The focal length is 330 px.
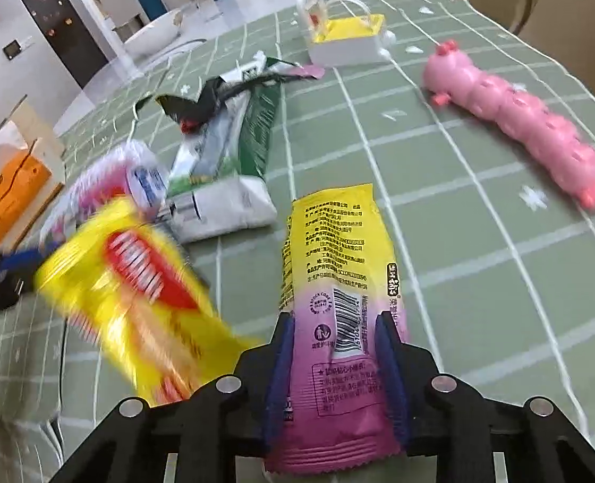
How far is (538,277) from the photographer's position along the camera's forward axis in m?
0.116

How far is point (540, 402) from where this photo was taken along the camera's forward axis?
0.058 m

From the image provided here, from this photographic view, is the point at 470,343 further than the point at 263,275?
No

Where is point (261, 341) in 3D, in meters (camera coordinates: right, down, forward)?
(-0.018, 0.047, 0.150)

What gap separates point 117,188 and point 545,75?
320 mm

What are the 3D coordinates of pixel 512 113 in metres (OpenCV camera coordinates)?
(0.118, -0.073, 0.145)

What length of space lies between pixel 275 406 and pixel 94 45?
14.983ft

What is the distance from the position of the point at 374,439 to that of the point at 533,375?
69 mm

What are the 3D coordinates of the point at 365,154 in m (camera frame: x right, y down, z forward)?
(0.040, -0.053, 0.190)

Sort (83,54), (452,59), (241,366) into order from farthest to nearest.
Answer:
1. (83,54)
2. (452,59)
3. (241,366)

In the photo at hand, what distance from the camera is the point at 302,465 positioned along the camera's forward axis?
9.1cm

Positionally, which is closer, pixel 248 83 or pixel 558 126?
pixel 558 126

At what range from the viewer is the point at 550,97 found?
0.165 m

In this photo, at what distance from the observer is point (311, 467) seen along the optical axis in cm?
9.0

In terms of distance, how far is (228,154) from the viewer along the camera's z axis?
0.181m

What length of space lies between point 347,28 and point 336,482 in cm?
31.7

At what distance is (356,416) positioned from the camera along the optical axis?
0.094m

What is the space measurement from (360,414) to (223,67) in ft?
1.292

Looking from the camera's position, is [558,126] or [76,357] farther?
[76,357]

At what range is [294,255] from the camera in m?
0.134

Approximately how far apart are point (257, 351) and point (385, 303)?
5.2 cm

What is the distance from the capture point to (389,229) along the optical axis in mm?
157

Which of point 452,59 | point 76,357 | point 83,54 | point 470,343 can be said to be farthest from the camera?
point 83,54
